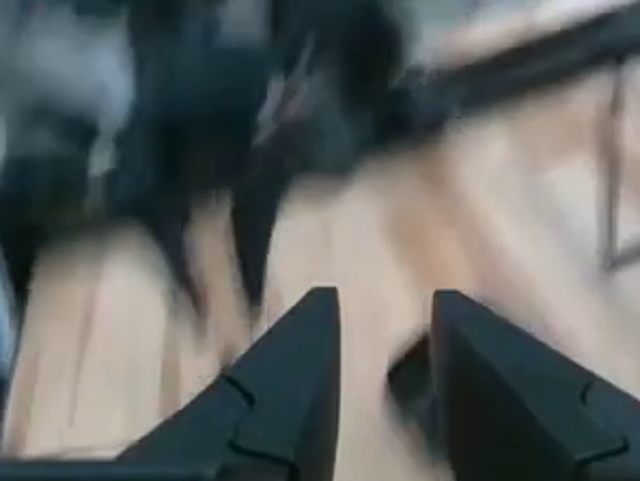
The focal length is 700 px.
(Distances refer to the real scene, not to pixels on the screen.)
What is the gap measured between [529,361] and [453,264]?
1.472ft

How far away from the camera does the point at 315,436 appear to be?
7.2 cm

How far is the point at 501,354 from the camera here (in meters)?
0.082

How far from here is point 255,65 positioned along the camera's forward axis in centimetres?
44.5

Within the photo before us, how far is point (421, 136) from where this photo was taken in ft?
2.124

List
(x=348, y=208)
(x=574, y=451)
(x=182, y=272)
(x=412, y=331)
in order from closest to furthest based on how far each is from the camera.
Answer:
1. (x=574, y=451)
2. (x=182, y=272)
3. (x=412, y=331)
4. (x=348, y=208)

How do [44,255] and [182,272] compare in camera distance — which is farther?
[44,255]

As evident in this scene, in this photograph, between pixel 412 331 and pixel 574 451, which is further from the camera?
pixel 412 331

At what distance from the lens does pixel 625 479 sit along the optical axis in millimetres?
54

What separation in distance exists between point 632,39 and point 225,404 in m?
0.686

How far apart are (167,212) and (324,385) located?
0.353 meters

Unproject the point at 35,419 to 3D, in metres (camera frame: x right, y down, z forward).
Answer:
(-0.205, 0.128, 0.512)

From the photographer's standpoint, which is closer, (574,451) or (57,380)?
(574,451)

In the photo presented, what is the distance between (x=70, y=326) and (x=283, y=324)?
1.733ft

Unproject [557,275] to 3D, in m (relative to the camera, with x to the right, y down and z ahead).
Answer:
(0.165, 0.024, 0.489)

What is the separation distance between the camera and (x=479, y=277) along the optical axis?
19.94 inches

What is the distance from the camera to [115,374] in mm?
526

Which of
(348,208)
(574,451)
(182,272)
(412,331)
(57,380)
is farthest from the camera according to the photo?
(348,208)

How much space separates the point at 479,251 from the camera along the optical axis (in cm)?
52.6

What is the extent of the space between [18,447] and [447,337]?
0.478 meters

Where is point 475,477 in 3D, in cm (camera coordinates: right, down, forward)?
(1.9, 2.9, 8.7)

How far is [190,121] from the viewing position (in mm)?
427

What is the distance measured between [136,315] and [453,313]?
503 millimetres
